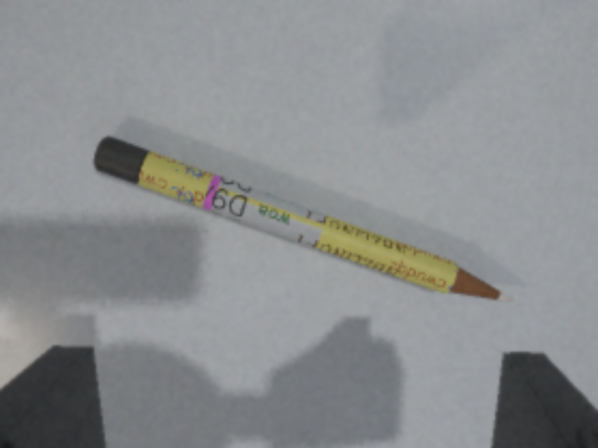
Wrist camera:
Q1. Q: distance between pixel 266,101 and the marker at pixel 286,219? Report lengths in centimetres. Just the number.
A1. 3.6

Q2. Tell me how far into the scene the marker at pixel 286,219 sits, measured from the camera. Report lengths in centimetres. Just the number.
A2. 17.9

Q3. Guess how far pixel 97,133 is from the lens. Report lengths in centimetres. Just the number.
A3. 18.4

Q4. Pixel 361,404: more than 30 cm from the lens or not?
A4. No.

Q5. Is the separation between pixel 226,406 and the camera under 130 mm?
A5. No.

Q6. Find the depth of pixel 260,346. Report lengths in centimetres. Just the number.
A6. 20.2

